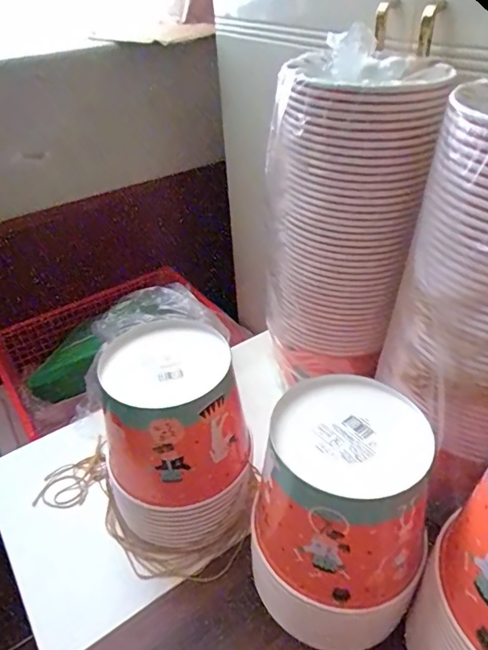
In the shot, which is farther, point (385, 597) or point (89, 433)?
point (89, 433)

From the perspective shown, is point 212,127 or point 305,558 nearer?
point 305,558

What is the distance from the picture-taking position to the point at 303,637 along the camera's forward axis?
455mm

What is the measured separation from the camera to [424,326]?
0.420 m

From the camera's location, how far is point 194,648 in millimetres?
459

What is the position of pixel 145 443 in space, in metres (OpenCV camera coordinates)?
(-0.091, 0.110, 0.443)

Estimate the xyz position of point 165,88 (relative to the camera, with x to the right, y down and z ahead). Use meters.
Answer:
(-0.156, -0.470, 0.939)

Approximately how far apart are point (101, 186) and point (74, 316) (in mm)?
310

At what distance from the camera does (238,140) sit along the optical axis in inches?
45.03

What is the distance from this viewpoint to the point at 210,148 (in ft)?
3.710

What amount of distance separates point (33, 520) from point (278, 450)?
0.367m

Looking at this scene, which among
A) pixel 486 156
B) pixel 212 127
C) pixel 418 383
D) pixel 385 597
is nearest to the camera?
pixel 486 156

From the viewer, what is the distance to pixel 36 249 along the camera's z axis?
35.63 inches

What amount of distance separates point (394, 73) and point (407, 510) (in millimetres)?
391

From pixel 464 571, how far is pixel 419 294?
0.710ft

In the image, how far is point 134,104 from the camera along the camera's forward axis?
0.873 metres

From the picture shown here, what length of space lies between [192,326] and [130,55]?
0.589 meters

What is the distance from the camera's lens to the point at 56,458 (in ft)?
2.058

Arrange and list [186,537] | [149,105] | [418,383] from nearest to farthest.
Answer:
[418,383]
[186,537]
[149,105]

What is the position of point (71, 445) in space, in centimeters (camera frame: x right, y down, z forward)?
(-23.0, 16.1, 63.8)

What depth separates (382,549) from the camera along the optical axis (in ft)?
1.205

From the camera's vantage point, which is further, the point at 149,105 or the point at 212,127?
the point at 212,127

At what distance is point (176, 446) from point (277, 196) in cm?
28.5
